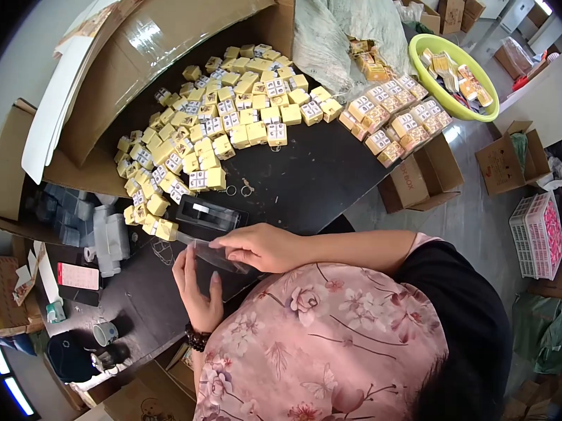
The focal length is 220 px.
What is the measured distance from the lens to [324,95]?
0.470 metres

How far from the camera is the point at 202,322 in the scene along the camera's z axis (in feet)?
0.973

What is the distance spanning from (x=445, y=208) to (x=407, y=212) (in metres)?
0.312

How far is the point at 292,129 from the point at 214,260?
0.355m

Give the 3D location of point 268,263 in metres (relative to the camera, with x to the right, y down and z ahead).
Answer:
(-0.018, 0.073, 0.294)

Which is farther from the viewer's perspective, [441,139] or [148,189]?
[441,139]

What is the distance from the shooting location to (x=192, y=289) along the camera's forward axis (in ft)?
0.987

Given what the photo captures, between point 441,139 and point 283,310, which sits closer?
point 283,310

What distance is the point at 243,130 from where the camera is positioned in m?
0.477

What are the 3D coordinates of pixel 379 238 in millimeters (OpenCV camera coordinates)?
(157, 44, 317)

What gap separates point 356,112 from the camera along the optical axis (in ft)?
1.414

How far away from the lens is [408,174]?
2.745 ft

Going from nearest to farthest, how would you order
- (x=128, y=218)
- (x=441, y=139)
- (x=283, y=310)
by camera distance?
(x=283, y=310) < (x=128, y=218) < (x=441, y=139)

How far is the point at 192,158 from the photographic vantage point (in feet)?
1.565

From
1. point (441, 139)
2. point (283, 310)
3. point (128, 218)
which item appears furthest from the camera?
point (441, 139)

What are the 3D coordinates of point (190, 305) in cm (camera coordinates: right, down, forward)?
(-14.9, 15.2, 30.3)

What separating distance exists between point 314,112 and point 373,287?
409 millimetres

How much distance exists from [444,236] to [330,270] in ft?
3.811

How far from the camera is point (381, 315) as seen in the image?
174 mm

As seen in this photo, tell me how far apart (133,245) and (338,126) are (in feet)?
2.128

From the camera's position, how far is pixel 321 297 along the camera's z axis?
0.723 feet

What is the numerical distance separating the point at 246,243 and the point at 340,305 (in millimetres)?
149

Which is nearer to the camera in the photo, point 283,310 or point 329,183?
point 283,310
